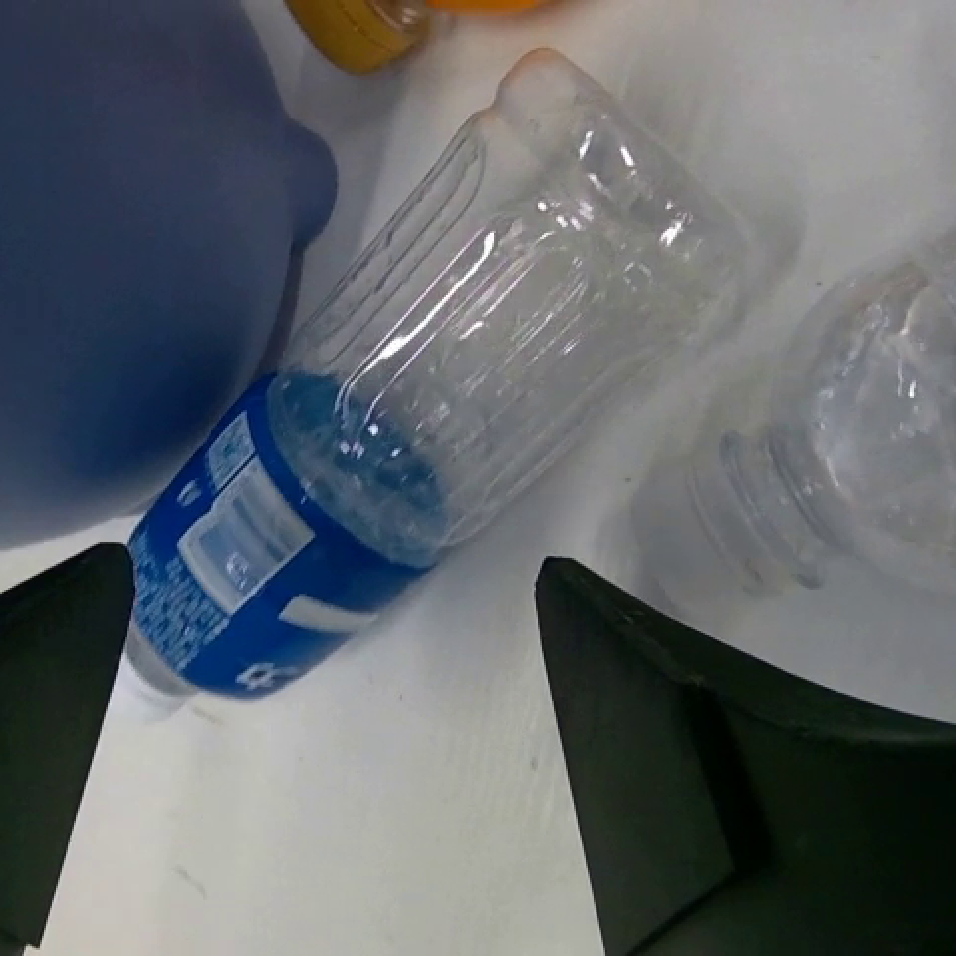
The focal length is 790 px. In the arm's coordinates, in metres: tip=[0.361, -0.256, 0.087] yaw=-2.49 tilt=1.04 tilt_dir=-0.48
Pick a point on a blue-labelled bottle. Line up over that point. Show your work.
Blue-labelled bottle: pixel (558, 259)
Spot straight below the gripper: (502, 552)
Gap right in the picture ≈ 0.017 m
Gap up in the picture ≈ 0.074 m
Picture right, in the arm's axes = (cos(yaw), sin(yaw)) = (cos(-2.49), sin(-2.49)) = (-0.795, -0.606)
Picture up, in the arm's axes = (-sin(yaw), cos(yaw)) = (0.606, -0.795)
Move = gap right × picture right + gap up × picture up = 0.017 × (-0.795, -0.606) + 0.074 × (0.606, -0.795) = (0.031, -0.069) m
Goal = tip + move = (0.361, -0.256) + (0.031, -0.069) = (0.392, -0.325) m
Distance to move = √(0.031² + (-0.069)²) = 0.076 m
Lined up before moving (within 0.02 m)? 0.076 ≥ 0.02, so no
